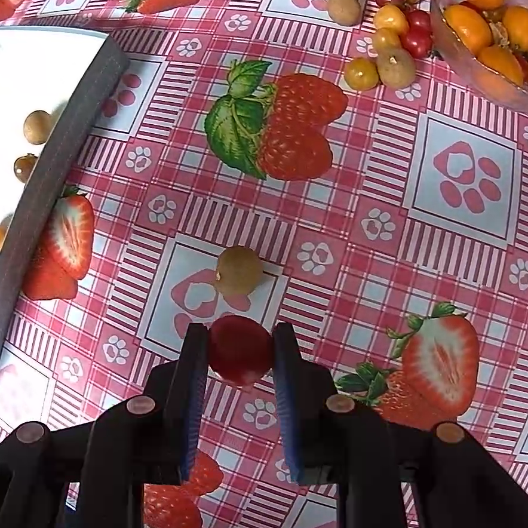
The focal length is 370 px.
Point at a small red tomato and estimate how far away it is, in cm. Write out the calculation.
Pixel: (239, 350)
Endpoints: (238, 386), (242, 316)
Apparent size = √((242 − 238)² + (386 − 316)²) = 70 px
True size ≈ 2.3 cm
Depth = focal length × true size ÷ apparent size = 370 × 2.3 ÷ 70 = 12.2 cm
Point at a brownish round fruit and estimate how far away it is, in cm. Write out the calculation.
Pixel: (239, 272)
Endpoints: (233, 246), (242, 296)
Apparent size = √((242 − 233)² + (296 − 246)²) = 51 px
True size ≈ 2.7 cm
Depth = focal length × true size ÷ apparent size = 370 × 2.7 ÷ 51 = 19.6 cm
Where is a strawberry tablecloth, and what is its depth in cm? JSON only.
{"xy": [462, 170], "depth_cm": 18.8}
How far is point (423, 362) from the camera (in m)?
0.176
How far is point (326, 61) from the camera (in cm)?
21.7
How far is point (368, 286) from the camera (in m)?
0.190
